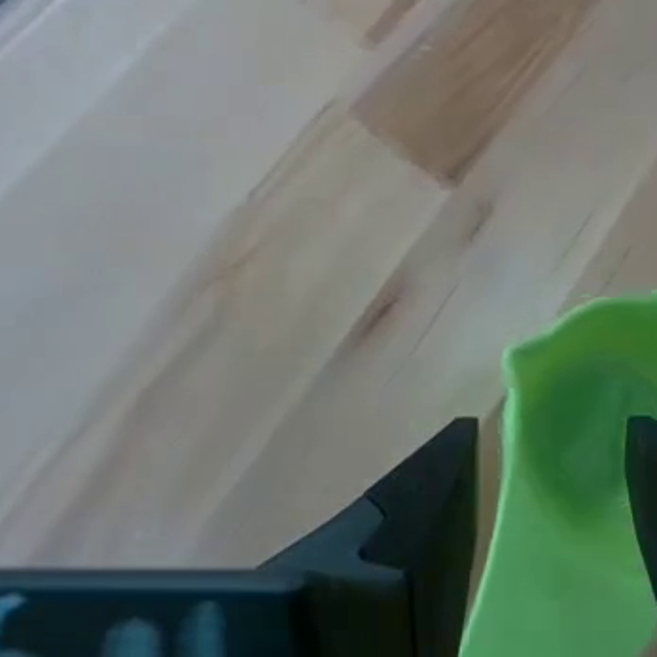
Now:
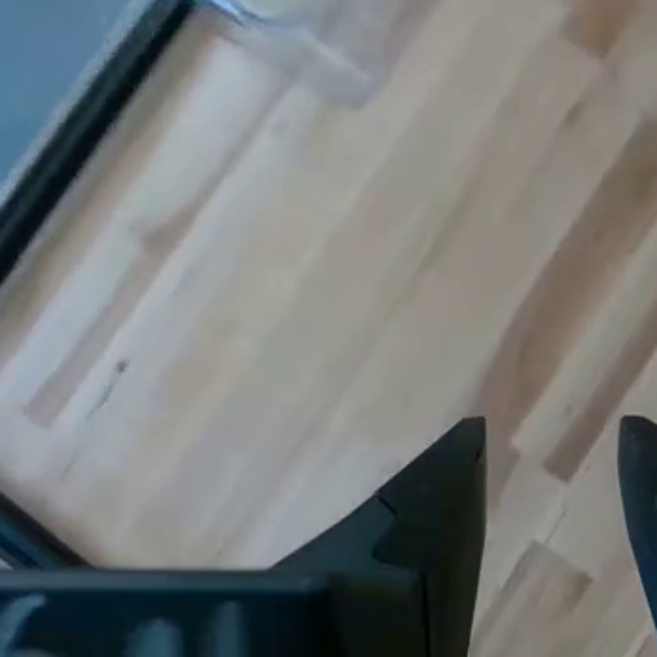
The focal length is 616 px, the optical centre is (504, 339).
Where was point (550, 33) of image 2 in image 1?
[328, 114]
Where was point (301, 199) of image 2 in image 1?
out of view
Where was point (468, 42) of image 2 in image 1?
[110, 108]
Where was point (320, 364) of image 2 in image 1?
out of view
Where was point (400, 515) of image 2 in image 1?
on the gripper
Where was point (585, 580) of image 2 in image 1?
out of view
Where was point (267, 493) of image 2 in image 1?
out of view
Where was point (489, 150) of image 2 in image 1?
[143, 406]
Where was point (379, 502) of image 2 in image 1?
on the gripper
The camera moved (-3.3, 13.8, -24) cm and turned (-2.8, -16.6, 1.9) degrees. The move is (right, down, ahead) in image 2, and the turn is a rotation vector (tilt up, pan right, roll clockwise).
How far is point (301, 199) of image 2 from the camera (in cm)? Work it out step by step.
Same point in image 1: out of view, so can't triangulate
Depth by eye ≈ 42.0 cm
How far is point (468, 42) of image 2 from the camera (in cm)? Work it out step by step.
Same point in image 1: (110, 108)
Lens distortion: small
With the camera's turn undone = (110, 108) rotated by (2.8, 16.6, -1.9) degrees = (316, 114)
Parallax in x = 316 − 468 = -152 px
Pixels from centre = 316 − 504 = -188 px
Depth = (focal length × move right − pixels from centre × move ahead) / parallax = (616 × (-3.3) − (-188) × (-24)) / (-152) = (-2032.8 − 4512) / (-152) = -6544.8 / (-152) = 43.1 cm
